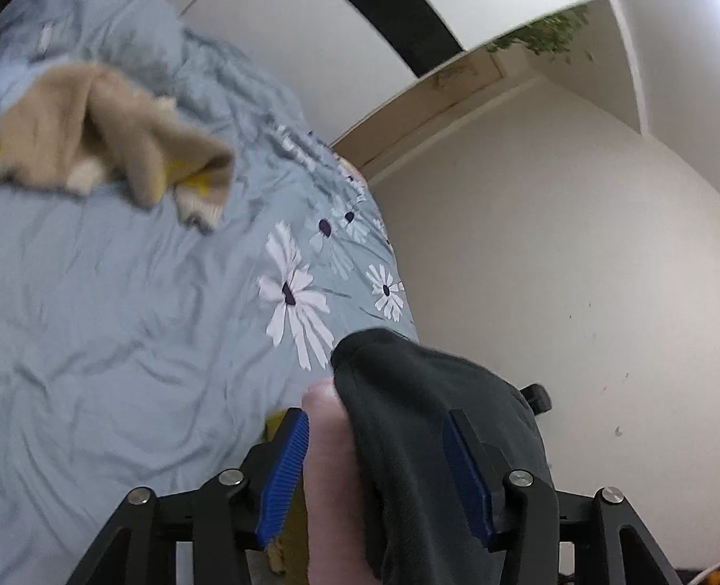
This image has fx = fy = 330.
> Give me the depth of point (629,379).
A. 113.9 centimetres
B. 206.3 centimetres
A
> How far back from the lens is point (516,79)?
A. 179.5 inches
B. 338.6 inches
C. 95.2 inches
C
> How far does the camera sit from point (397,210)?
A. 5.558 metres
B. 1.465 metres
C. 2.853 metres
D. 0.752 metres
C
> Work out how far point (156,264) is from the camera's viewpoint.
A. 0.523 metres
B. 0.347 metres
B
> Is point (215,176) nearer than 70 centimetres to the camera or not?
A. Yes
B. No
A
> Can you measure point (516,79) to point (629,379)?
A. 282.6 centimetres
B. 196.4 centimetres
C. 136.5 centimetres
A
